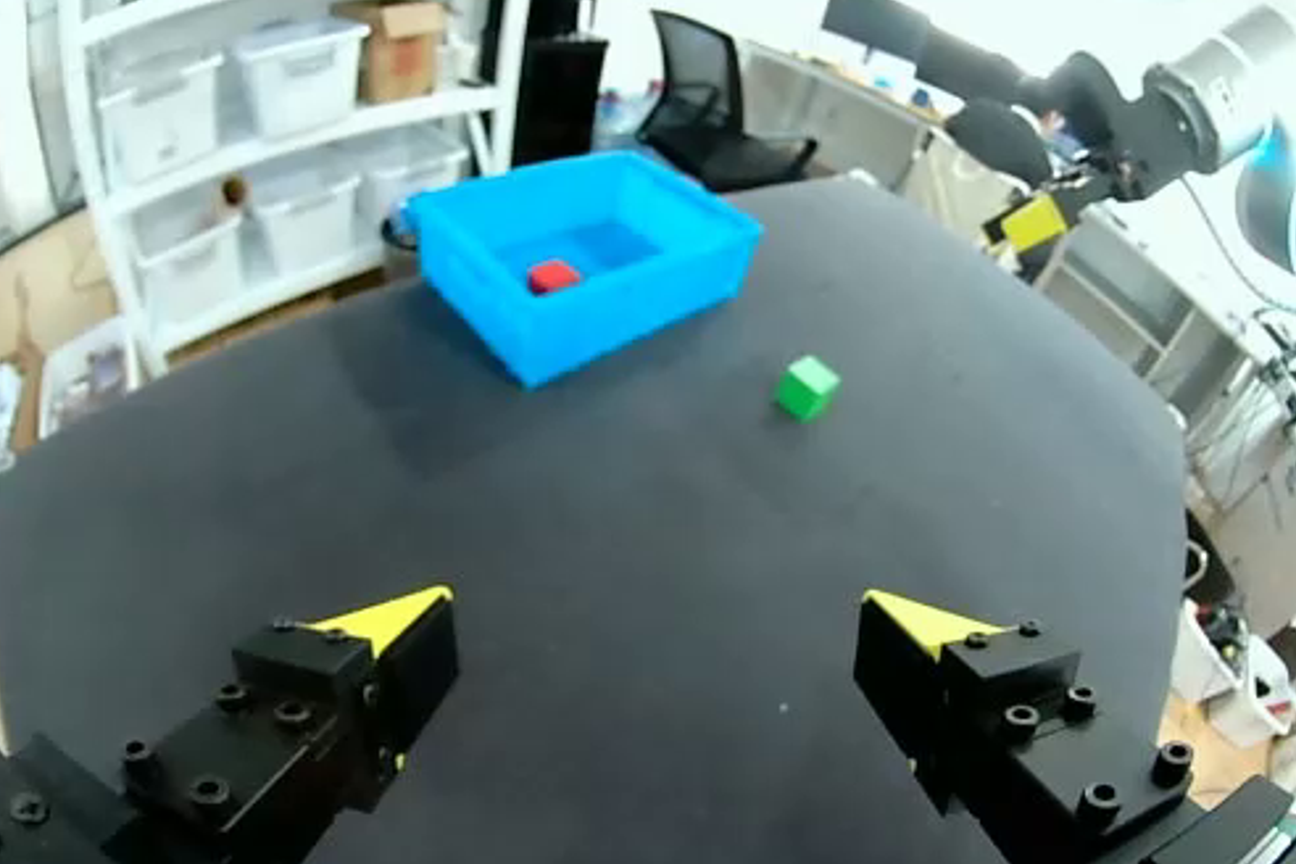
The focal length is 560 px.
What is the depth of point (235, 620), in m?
0.201
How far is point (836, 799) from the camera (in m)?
0.204
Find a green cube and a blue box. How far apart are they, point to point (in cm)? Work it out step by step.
Green cube: pixel (810, 388), depth: about 37.3 cm
Blue box: pixel (607, 309), depth: about 36.1 cm
Gap across the image: about 14.7 cm
Depth gap = 37.3 - 36.1 = 1.2 cm
Distance = sqrt(gap across the image^2 + depth gap^2) = sqrt(14.7^2 + 1.2^2) = 14.7 cm
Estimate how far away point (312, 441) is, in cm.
28.8
